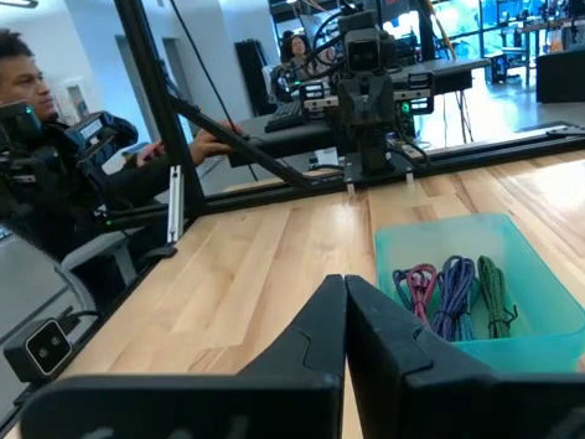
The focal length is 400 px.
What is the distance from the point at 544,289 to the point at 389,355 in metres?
0.272

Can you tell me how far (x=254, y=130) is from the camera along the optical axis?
1.239 metres

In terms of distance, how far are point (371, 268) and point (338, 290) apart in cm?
38.3

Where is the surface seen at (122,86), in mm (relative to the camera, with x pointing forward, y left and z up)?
(5260, 2197, 1723)

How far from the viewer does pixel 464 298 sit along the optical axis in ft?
1.126

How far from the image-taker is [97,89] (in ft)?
15.939

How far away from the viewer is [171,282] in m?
0.559

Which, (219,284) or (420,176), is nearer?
(219,284)

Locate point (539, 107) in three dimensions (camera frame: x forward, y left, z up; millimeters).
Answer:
(4269, -2732, 1239)

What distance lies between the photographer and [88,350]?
17.53 inches

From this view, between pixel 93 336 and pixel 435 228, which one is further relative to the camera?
pixel 93 336

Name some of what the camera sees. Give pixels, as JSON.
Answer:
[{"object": "person", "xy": [20, 84]}]

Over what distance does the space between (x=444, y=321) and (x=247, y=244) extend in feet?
1.162

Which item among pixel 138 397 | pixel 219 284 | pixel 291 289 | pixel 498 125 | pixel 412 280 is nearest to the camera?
pixel 138 397

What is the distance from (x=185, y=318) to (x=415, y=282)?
0.259 metres

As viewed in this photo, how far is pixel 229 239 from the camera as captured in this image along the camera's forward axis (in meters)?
0.650

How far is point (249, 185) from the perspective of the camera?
0.903 meters

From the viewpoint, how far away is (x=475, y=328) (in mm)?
329
